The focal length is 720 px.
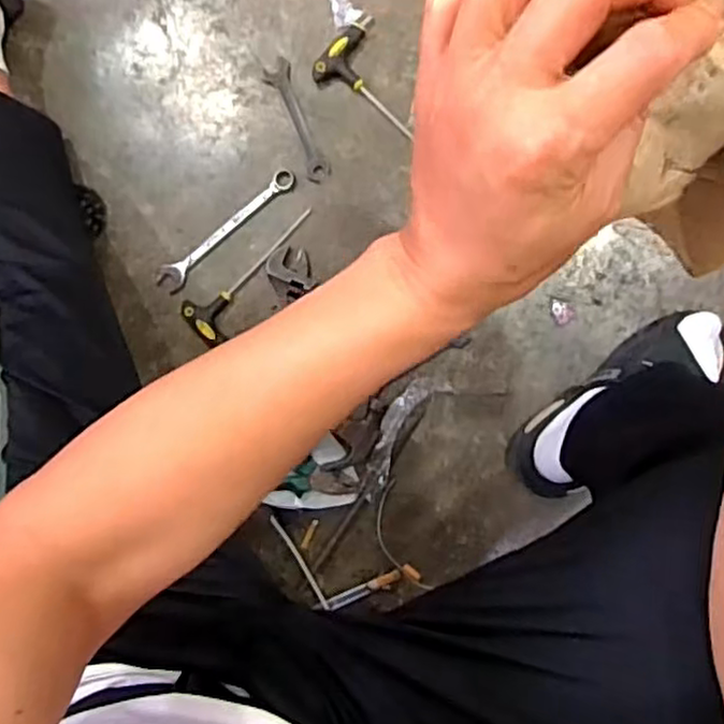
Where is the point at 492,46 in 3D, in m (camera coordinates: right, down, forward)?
(0.046, -0.113, 0.265)

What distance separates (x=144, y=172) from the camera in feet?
3.006

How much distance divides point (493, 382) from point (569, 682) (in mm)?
503

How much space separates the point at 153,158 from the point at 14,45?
238 millimetres

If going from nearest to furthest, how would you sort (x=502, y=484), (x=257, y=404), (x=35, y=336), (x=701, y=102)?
(x=701, y=102), (x=257, y=404), (x=35, y=336), (x=502, y=484)

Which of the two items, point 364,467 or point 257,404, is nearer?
point 257,404

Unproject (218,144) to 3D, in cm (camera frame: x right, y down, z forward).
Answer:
(-18.2, -27.5, 91.7)

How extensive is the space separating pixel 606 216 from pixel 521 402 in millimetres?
602

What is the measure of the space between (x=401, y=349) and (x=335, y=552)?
2.025 ft

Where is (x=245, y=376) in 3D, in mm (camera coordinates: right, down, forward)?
(-53, 7, 327)

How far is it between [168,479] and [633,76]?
241 mm

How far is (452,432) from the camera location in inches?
34.66

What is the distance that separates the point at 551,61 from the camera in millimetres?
256

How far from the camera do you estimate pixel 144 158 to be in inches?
36.03

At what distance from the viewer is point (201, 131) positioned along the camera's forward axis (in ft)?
3.012

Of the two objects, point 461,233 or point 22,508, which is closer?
point 461,233

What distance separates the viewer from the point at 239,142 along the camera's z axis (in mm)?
917

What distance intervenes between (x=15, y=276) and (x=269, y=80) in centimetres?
39.9

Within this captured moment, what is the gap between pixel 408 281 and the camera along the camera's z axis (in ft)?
1.035

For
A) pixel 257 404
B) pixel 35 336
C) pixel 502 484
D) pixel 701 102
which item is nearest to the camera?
pixel 701 102

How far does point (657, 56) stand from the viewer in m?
0.239

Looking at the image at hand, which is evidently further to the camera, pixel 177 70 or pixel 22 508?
pixel 177 70

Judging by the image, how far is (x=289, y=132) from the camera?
2.986 ft
